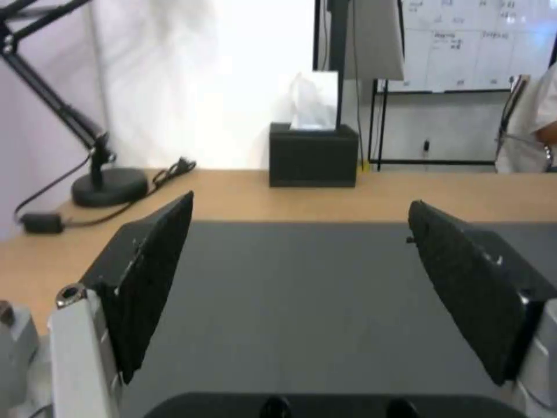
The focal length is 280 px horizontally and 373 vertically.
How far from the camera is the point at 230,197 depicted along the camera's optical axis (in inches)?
23.64

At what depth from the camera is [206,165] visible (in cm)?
76.7

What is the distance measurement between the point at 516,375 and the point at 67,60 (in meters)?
0.86

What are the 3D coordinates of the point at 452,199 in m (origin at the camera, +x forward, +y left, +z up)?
(0.602, -0.374, 0.021)

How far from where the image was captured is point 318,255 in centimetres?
41.7

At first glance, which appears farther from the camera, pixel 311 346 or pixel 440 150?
pixel 440 150

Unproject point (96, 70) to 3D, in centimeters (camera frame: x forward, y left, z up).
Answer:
(68.1, 44.2, 25.9)

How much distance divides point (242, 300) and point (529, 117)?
2.32m

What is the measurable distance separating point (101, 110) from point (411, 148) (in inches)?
124.65

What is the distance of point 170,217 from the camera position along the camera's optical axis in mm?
104

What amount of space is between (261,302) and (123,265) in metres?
0.26

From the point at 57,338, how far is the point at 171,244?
4.5 centimetres

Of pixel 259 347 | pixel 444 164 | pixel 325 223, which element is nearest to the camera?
pixel 259 347

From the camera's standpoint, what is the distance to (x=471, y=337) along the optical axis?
0.09 meters

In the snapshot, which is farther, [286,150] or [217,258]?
[286,150]

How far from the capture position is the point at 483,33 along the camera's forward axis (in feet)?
8.86

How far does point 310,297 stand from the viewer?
1.123 feet

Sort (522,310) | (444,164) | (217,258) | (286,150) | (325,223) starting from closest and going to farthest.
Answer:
1. (522,310)
2. (217,258)
3. (325,223)
4. (286,150)
5. (444,164)

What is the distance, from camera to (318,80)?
2.087 ft

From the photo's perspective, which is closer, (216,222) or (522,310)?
(522,310)

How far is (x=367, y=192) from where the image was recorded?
2.071ft

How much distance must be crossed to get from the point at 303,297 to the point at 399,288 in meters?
0.12

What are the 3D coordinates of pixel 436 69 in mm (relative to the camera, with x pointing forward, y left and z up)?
(2773, -1574, 1057)
